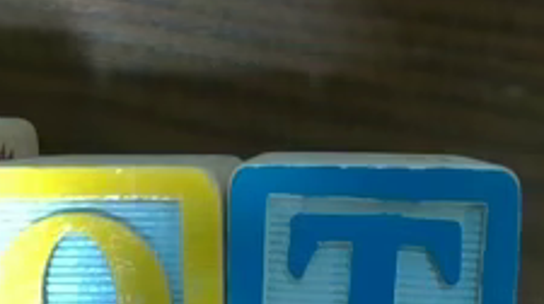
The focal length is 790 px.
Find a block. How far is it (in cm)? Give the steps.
Pixel: (371, 235)
Endpoints: (228, 295), (513, 302)
Span in pixels = sqrt((513 - 228)**2 + (302 - 295)**2) = 285 px
Real span ~ 3.0 cm
Depth = focal length * real span / span in pixels = 790 * 3.0 / 285 = 8.3 cm
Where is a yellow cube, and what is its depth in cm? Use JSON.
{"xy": [80, 235], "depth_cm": 8.2}
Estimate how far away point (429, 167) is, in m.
0.080
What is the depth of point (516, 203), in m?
0.080
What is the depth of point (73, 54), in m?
0.109
